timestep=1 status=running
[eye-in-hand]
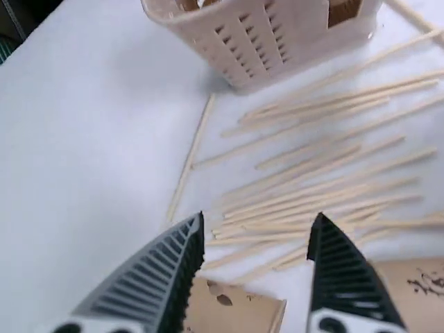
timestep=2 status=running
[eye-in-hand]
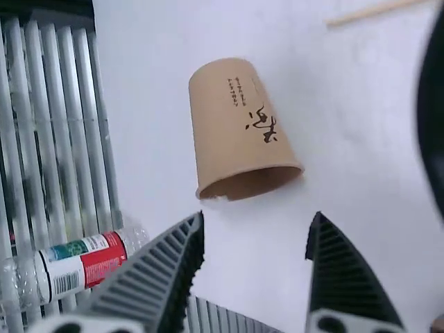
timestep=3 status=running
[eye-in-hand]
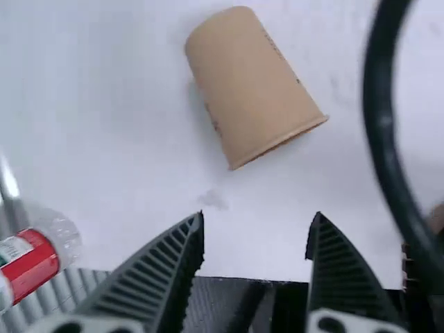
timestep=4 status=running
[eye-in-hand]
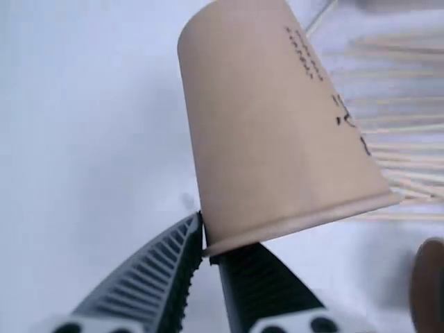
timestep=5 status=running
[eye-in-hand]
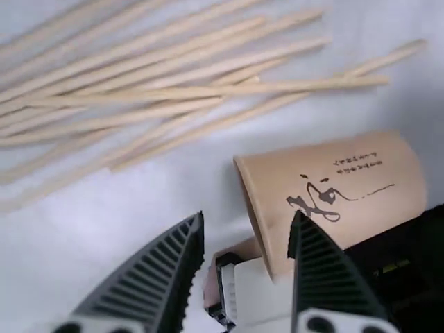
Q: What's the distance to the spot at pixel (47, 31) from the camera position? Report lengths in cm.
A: I'd say 15.9cm.
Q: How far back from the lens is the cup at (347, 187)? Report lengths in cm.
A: The depth is 15.5cm.
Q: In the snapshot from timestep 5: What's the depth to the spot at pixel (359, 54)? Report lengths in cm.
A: About 17.0cm.
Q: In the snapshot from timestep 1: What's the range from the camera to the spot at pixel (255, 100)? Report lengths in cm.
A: That's 31.1cm.
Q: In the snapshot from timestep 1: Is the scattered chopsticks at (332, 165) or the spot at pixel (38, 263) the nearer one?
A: Going with the scattered chopsticks at (332, 165).
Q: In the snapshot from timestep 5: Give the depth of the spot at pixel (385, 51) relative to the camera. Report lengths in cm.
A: I'd estimate 17.0cm.
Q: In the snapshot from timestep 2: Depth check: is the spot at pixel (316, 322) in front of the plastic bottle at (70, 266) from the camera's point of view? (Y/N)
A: Y
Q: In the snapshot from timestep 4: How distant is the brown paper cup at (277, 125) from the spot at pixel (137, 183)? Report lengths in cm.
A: Just about 26.2cm.
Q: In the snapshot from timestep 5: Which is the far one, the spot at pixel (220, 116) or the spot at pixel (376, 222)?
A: The spot at pixel (220, 116) is more distant.
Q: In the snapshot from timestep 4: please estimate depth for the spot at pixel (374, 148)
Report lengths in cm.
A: Roughly 26.3cm.
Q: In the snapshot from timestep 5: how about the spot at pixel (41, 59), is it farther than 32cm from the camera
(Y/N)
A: N
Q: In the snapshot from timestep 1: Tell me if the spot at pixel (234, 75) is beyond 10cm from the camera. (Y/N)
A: Y
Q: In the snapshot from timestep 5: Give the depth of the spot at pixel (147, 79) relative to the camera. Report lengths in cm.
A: About 17.2cm.
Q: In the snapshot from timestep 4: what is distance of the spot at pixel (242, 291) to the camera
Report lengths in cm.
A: Roughly 9.3cm from the viewpoint.
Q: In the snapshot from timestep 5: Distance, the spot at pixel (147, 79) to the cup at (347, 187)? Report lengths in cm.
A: The distance is about 11.9cm.
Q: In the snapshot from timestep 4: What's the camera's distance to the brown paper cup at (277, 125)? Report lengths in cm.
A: Maybe 10.4cm.
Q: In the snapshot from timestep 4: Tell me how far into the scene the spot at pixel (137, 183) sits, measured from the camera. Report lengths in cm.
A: About 33.9cm from the camera.
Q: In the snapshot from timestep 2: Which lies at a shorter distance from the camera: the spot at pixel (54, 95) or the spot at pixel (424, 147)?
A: The spot at pixel (424, 147) is closer.
